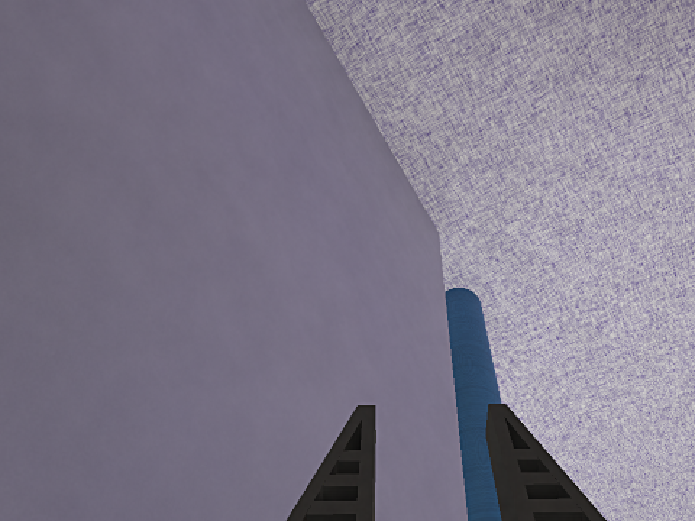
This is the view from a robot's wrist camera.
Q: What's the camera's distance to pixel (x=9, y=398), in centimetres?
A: I'd estimate 18.1 centimetres.
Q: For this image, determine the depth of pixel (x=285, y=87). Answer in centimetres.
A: About 58.6 centimetres from the camera.
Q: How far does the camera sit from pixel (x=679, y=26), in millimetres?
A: I'd say 834 millimetres.
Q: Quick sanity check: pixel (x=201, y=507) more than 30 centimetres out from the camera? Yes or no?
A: no
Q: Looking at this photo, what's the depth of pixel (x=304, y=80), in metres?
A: I'd say 0.666 metres.
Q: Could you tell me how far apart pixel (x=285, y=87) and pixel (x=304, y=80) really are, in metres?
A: My estimate is 0.087 metres.
